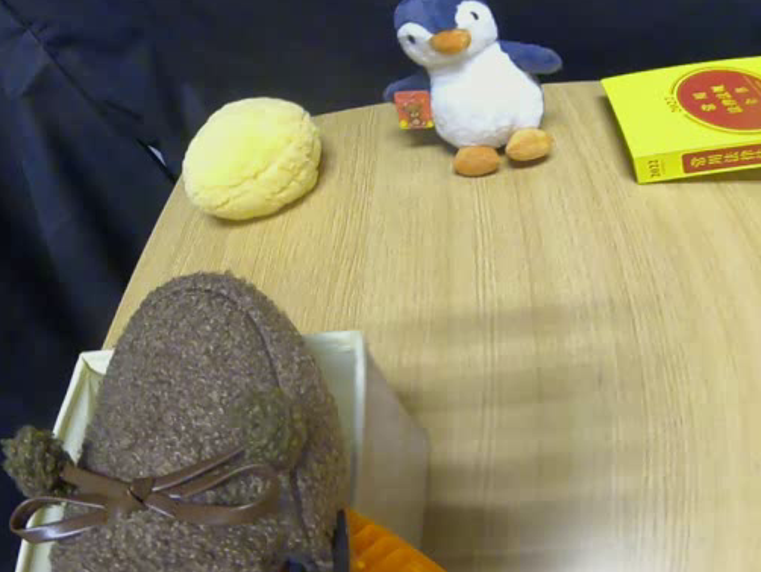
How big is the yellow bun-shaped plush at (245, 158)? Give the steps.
Physical span ≈ 14.4 cm
Endpoints: (185, 158), (319, 158)
Apparent span = 319 − 185 = 134 px
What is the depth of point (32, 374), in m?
0.787
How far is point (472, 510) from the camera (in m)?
0.309
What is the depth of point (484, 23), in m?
0.375
